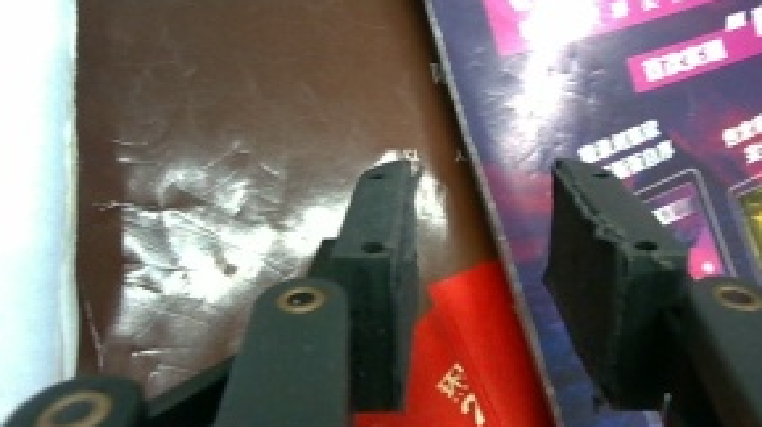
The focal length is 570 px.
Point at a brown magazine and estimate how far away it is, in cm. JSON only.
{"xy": [222, 114], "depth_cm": 11.7}
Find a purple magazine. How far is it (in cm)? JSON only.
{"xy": [723, 48], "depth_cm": 14.8}
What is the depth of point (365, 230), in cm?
7.5
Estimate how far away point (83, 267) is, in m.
0.094
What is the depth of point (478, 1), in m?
0.154
